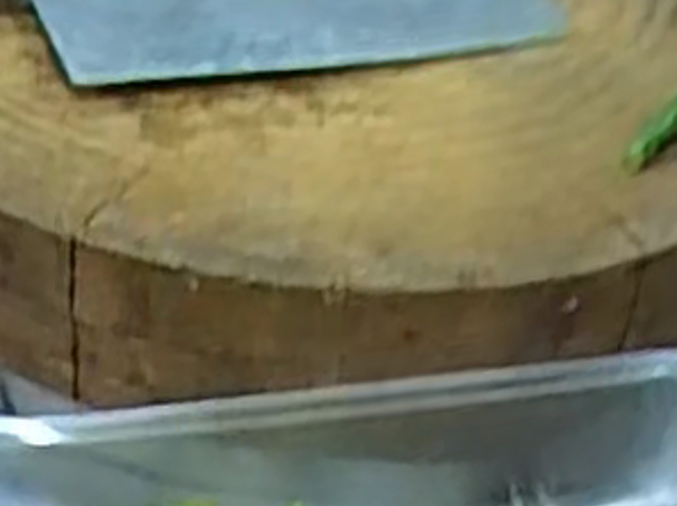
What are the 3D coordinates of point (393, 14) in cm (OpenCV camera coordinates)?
(2.2, -9.6, 58.7)

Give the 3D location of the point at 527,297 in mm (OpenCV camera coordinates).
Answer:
(65, 15, 496)

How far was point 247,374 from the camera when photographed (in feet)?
1.667

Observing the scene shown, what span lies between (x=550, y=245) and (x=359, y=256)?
0.070m

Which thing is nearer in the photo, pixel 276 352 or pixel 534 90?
pixel 276 352

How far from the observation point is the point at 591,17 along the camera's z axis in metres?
0.626

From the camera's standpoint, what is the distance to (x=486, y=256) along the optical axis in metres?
0.495

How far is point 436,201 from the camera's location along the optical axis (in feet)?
1.700

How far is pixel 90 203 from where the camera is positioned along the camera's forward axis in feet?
1.629

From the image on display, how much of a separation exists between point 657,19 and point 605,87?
0.209 ft

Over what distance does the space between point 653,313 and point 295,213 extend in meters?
0.137

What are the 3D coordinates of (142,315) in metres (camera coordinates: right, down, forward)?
(-0.067, 0.021, 0.491)

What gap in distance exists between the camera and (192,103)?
0.548 metres

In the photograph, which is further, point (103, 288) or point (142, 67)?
point (142, 67)

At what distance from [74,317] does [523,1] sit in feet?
0.836

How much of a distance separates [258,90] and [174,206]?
0.264 ft

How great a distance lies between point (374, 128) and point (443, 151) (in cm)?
2.8

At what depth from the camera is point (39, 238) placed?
1.596 ft

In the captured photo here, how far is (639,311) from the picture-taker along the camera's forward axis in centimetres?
51.4

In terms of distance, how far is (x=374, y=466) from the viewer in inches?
20.88

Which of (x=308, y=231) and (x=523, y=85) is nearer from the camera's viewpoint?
(x=308, y=231)
